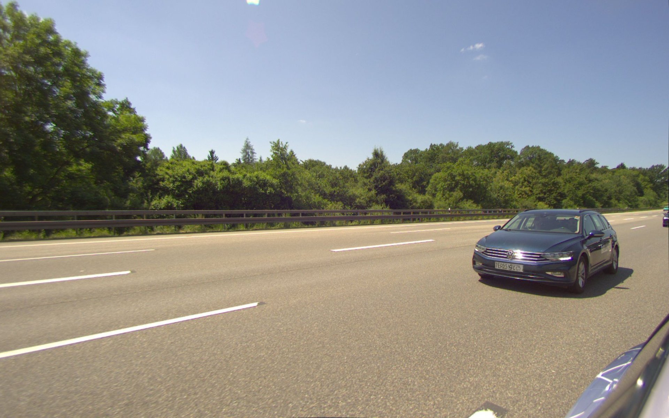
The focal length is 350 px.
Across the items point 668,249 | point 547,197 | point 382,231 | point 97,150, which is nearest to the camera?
point 668,249

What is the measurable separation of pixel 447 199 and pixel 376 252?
147ft

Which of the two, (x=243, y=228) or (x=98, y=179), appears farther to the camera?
(x=98, y=179)

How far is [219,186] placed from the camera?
2344 centimetres

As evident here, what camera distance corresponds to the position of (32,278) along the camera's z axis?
6786mm

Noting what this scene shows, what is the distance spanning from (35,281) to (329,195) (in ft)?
92.3

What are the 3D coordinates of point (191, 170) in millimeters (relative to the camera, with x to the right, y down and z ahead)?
(-9220, -2208, 23062)

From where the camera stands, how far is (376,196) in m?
36.2

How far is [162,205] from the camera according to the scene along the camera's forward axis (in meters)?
21.7

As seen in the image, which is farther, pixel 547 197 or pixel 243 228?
pixel 547 197

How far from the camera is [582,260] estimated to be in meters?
5.87

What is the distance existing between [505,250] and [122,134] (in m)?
24.4

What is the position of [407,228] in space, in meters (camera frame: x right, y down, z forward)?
(4.85, 1.42, 21.81)

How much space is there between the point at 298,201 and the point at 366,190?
392 inches

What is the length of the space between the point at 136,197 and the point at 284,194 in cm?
1032

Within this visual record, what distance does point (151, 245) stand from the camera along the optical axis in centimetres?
1219

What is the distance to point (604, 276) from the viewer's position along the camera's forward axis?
7.41 metres

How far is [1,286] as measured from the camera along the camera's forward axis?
6.11 metres

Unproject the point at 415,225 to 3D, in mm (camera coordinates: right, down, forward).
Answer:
(6298, 1423, 25442)

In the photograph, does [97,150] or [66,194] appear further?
[97,150]

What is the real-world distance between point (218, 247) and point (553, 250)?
960 cm

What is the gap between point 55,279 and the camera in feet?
22.0

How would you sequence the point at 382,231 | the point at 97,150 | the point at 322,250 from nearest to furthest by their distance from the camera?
the point at 322,250
the point at 382,231
the point at 97,150
